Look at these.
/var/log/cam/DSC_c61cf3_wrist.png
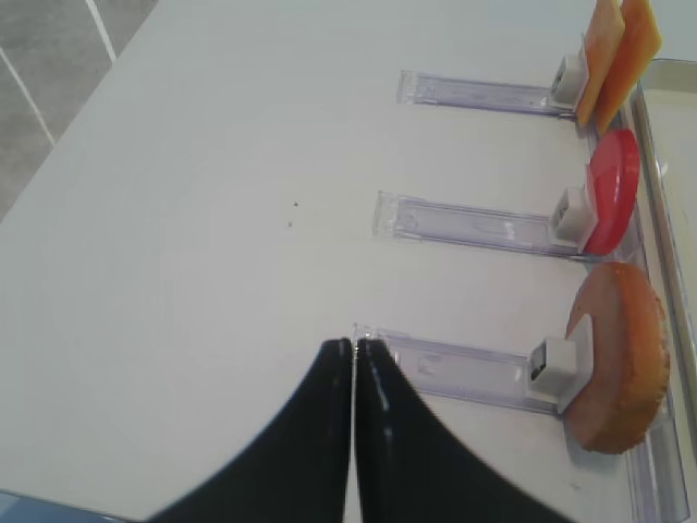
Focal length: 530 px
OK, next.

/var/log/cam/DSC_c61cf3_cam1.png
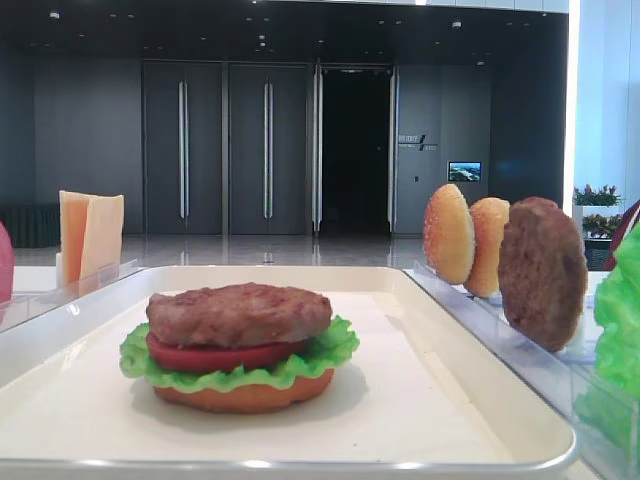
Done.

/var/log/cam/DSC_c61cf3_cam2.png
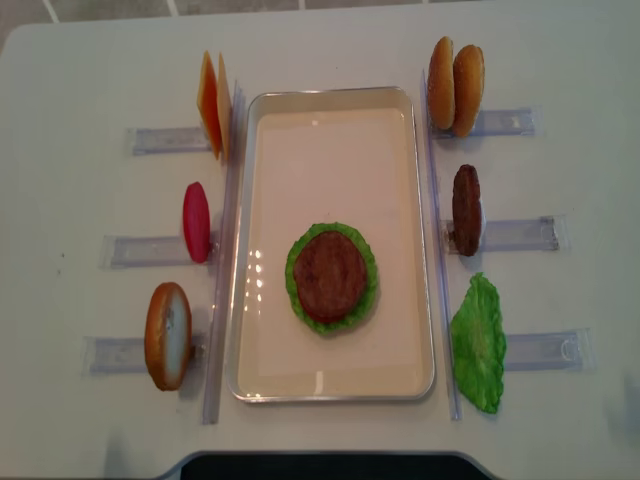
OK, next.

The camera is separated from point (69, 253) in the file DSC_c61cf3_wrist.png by 365 millimetres.
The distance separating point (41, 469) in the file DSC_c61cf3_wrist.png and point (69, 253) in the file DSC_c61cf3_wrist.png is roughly 138 millimetres.
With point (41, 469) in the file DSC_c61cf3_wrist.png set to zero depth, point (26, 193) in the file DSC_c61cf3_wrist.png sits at 103 millimetres.
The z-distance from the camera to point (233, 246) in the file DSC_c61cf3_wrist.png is 360 millimetres.
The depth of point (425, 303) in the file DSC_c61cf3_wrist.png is 330 millimetres.
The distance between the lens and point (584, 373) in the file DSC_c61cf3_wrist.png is 254 millimetres.
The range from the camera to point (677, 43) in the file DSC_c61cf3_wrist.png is 460 millimetres.
